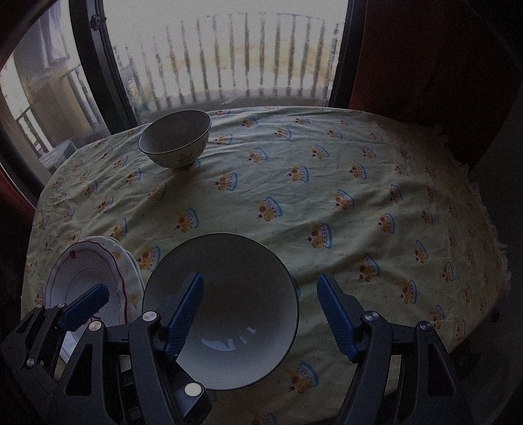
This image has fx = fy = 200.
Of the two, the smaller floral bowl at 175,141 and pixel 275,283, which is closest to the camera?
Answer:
That's pixel 275,283.
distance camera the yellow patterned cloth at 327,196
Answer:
Close to 11.8 inches.
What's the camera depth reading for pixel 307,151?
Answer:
Depth: 13.9 inches.
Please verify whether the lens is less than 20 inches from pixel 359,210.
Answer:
yes
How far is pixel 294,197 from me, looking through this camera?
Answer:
It's roughly 11.7 inches from the lens.
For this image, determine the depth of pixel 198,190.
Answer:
Approximately 11.9 inches.
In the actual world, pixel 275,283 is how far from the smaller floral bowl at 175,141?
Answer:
12.0 inches or so.
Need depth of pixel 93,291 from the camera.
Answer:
Roughly 4.4 inches.
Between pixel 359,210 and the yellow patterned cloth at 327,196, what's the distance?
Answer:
About 2.2 inches apart.
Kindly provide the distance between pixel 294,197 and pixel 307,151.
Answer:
Close to 4.6 inches.
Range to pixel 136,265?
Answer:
I'd say 7.9 inches.
